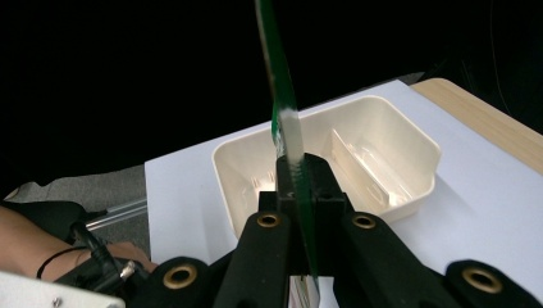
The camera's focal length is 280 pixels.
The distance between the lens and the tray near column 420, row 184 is 34 centimeters.
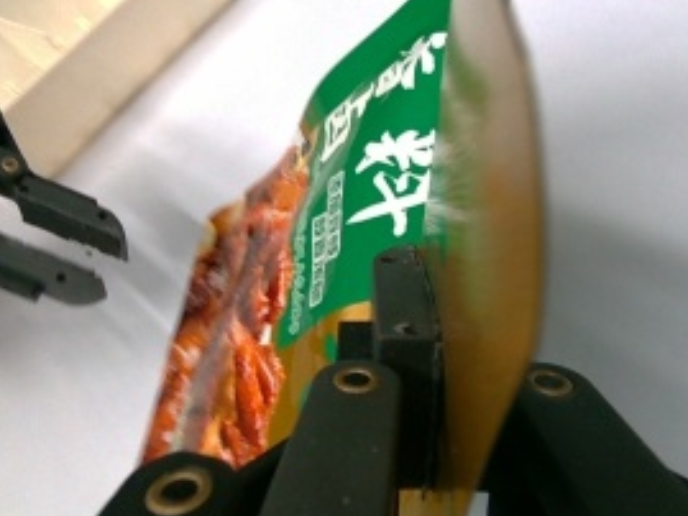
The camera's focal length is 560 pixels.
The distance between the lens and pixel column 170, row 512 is 5 centimeters.
